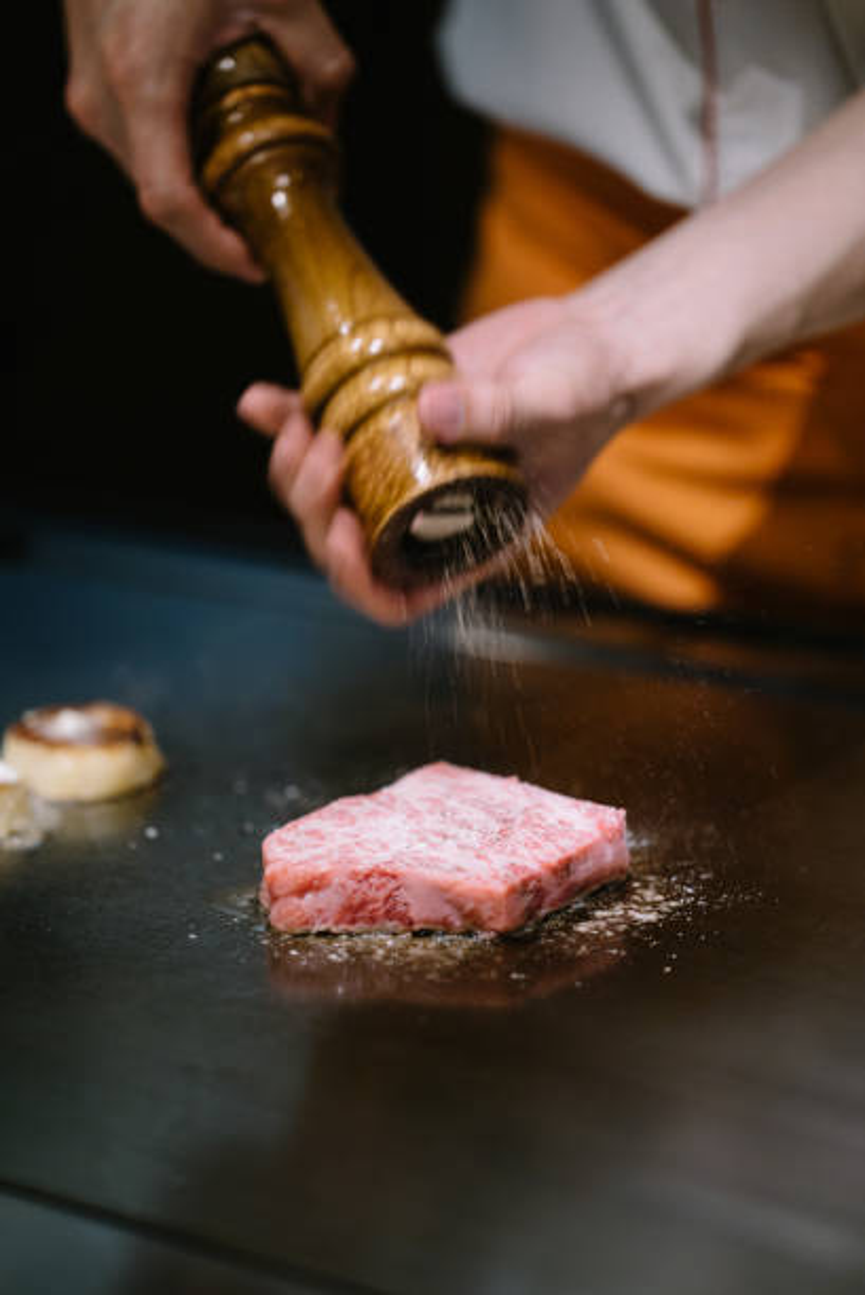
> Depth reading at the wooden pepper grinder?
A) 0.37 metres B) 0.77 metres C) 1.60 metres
B)
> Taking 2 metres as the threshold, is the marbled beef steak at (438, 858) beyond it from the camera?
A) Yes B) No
B)
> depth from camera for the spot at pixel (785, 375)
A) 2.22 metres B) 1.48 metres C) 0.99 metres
C)
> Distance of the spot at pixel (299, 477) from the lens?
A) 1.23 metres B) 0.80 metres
B)
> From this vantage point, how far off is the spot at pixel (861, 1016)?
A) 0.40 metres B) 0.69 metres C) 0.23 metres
B)
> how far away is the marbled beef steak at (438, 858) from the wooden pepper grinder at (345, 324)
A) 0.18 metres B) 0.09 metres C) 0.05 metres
A)
